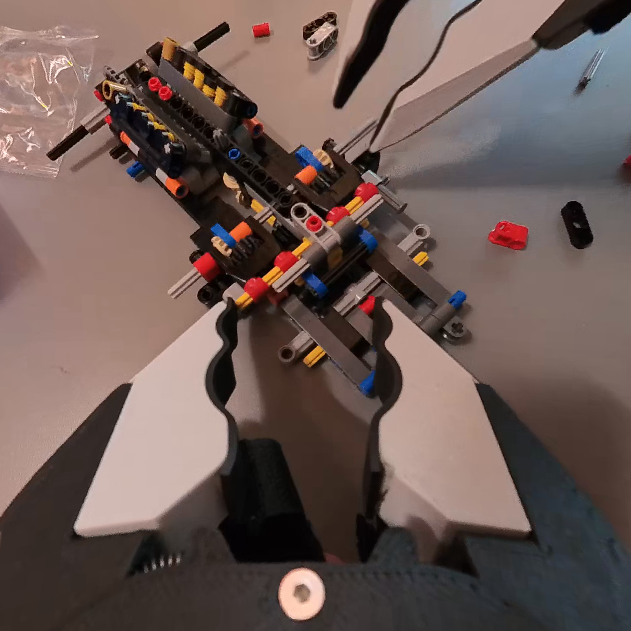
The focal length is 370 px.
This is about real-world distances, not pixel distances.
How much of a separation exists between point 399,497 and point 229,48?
10.28 inches

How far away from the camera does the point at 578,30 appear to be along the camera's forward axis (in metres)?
0.12

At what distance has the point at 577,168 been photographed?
193 mm

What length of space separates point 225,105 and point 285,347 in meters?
0.11

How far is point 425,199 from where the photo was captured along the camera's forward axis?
0.618 ft

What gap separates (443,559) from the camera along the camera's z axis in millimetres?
62

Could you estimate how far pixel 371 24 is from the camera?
0.460ft

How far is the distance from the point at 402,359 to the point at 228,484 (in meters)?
0.06

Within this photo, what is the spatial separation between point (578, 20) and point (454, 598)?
0.475 feet

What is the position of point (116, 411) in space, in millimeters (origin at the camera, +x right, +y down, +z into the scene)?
(-45, 22, 80)

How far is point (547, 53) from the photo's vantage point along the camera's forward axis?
0.22 m

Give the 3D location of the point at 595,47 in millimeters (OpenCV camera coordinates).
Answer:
(156, -148, 222)

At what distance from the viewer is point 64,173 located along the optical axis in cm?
19.9

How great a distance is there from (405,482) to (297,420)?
0.09 metres

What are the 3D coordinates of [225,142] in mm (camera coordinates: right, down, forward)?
(-39, -73, 163)

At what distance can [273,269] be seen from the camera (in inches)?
5.75

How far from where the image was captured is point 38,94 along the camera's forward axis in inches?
8.52
